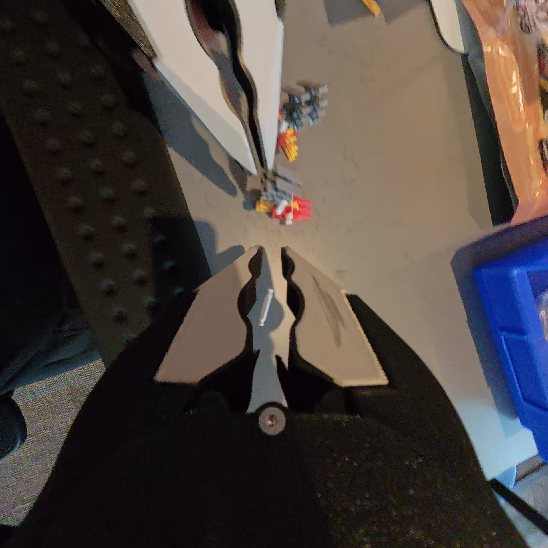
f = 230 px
### Tell me which of pixel column 487, row 459 and pixel column 178, row 279 sits nearer to the lens.
Pixel column 178, row 279

### Next, the distance between pixel column 487, row 459 and pixel column 419, row 21.
About 0.468 m

### nearer the camera? pixel column 419, row 21 or pixel column 190, row 263
Pixel column 190, row 263

